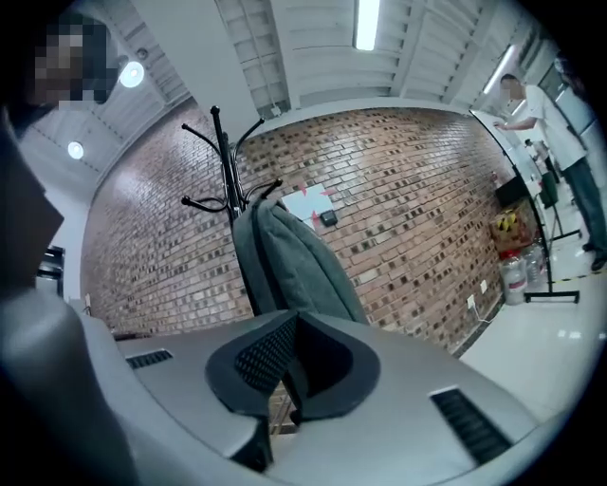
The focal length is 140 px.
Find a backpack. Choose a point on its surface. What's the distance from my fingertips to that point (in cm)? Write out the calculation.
Where the fingertips would meet: at (294, 308), depth: about 10.7 cm
Backpack: at (294, 266), depth: about 16.2 cm
Forward = object depth - fingertip depth = 16.2 - 10.7 = 5.5 cm
Right of the fingertips: about -0.3 cm
Down from the fingertips: about -2.4 cm
Total distance = sqrt(forward^2 + right^2 + down^2) = sqrt(5.5^2 + (-0.3)^2 + (-2.4)^2) = 6.0 cm
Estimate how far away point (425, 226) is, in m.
0.849
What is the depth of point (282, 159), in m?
1.030
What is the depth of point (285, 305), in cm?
15.1
